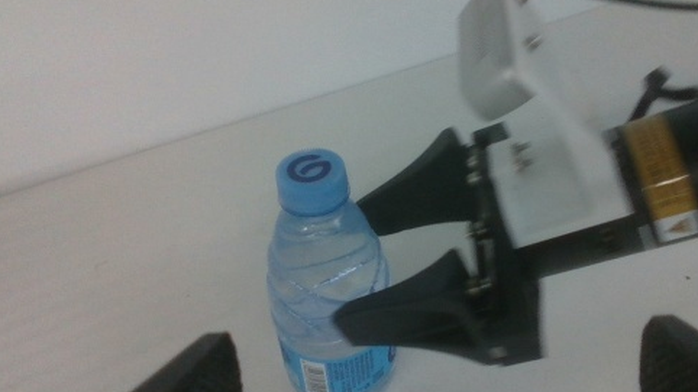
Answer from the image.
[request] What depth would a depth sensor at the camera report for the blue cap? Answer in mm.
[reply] 293 millimeters, roughly.
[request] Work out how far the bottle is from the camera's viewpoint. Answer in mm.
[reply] Somewhere near 308 millimeters.
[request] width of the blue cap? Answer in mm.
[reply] Somewhere near 30 millimeters.
